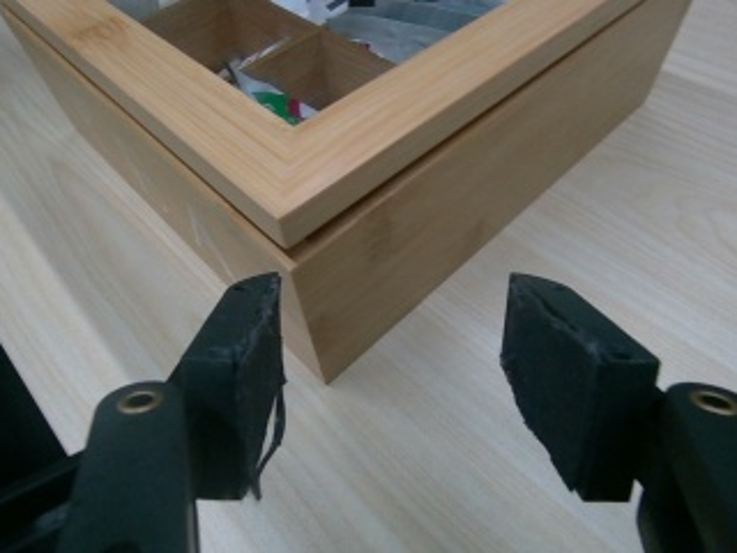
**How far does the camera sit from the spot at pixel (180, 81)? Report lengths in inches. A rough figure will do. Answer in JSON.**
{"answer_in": 6}

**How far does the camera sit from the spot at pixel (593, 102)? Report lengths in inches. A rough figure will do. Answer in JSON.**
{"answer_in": 8}

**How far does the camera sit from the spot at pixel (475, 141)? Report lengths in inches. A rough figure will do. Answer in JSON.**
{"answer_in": 6}

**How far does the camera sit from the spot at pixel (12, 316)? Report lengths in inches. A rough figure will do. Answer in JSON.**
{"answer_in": 8}

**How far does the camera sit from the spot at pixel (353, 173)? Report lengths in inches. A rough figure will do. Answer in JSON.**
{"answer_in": 5}

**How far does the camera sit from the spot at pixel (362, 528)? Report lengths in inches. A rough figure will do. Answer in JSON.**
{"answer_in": 6}

